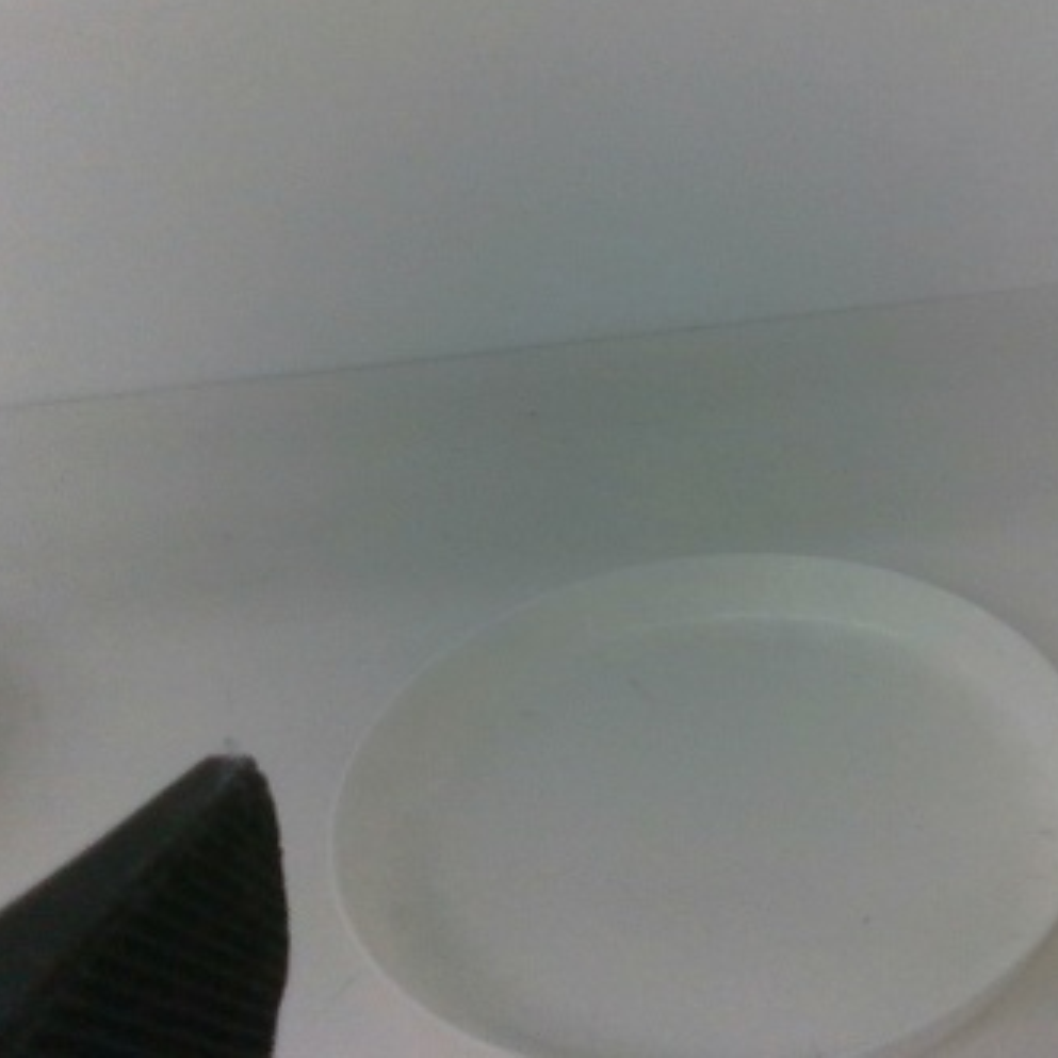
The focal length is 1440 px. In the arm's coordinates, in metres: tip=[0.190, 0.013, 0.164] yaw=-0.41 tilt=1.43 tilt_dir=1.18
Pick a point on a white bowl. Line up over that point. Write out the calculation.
White bowl: pixel (727, 787)
Spot straight below the gripper: below the image
Error right in the image ≈ -0.001 m
Error up in the image ≈ 0.199 m
Image right, in the arm's axes = (cos(yaw), sin(yaw)) = (cos(-0.41), sin(-0.41)) = (0.917, -0.399)
Image up, in the arm's axes = (-sin(yaw), cos(yaw)) = (0.399, 0.917)
Move = error right × image right + error up × image up = -0.001 × (0.917, -0.399) + 0.199 × (0.399, 0.917) = (0.078, 0.183) m
Goal = tip + move = (0.190, 0.013) + (0.078, 0.183) = (0.268, 0.196) m
Distance to move = √(0.078² + 0.183²) = 0.199 m
Lined up to begin with (within 0.02 m)? 0.199 ≥ 0.02, so no
